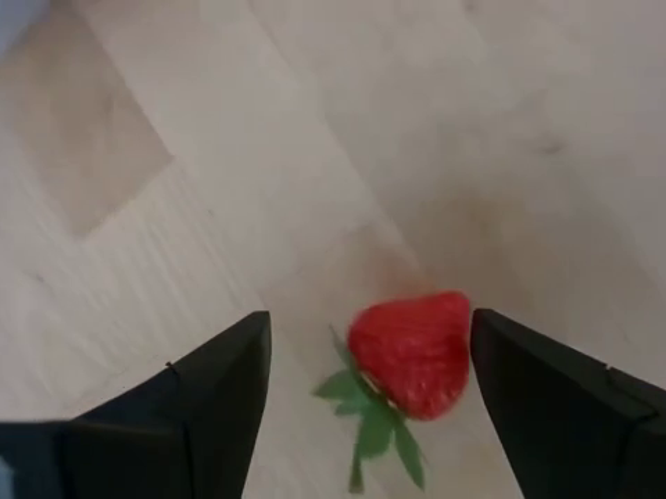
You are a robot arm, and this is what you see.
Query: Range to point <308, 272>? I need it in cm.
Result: Its depth is about 13.4 centimeters.
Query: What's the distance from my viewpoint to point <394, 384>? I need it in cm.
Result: Point <394, 384> sits about 10.3 centimeters away.
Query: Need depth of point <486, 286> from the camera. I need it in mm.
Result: Estimated at 123 millimeters.
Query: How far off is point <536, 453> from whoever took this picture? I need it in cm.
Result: It's 7.9 centimeters away.
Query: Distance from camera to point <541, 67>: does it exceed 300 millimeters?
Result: no
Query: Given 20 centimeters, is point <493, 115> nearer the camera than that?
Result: yes
